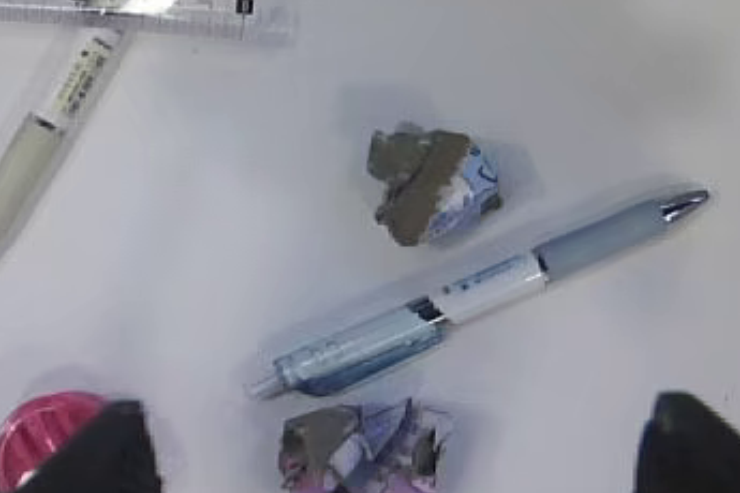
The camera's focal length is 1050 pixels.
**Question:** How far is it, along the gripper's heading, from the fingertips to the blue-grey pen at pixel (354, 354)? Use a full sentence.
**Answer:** In the gripper's forward direction, the gap from the tips to the blue-grey pen at pixel (354, 354) measures 16.3 centimetres.

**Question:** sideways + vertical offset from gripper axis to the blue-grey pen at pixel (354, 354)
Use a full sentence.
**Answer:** The in-plane displacement from the gripper axis to the blue-grey pen at pixel (354, 354) amounts to 0.7 centimetres to the left and 9.4 centimetres down.

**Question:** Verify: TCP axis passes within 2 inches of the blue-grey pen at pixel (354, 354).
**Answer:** No.

